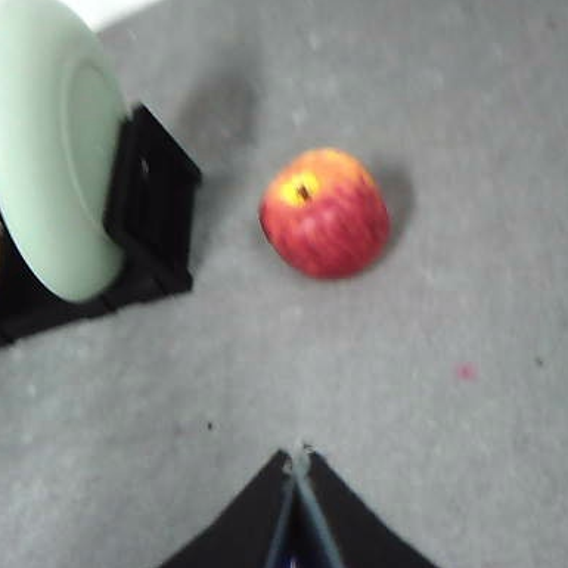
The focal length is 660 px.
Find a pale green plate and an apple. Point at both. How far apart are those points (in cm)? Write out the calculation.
Pale green plate: at (50, 102), depth ~ 37.0 cm
Apple: at (323, 213), depth ~ 36.9 cm
Offset in the image plane ~ 16.3 cm
Depth offset = 37.0 - 36.9 = 0.1 cm
Straight-line distance = sqrt(offset in the image plane**2 + depth offset**2) = sqrt(16.3**2 + 0.1**2) = 16.3 cm
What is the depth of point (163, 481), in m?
0.41
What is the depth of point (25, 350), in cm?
52.8
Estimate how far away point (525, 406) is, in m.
0.33
